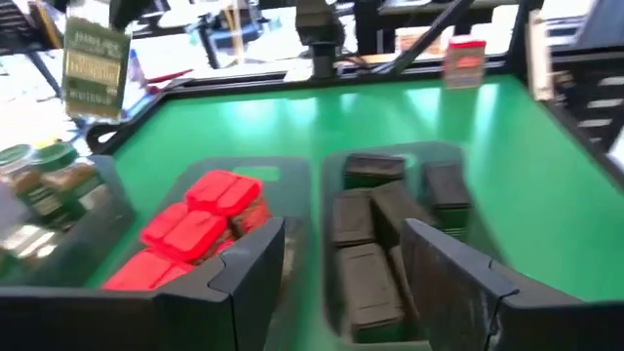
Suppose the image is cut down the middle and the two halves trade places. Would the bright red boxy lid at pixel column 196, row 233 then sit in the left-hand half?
no
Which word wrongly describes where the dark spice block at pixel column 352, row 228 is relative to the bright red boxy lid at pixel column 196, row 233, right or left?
left
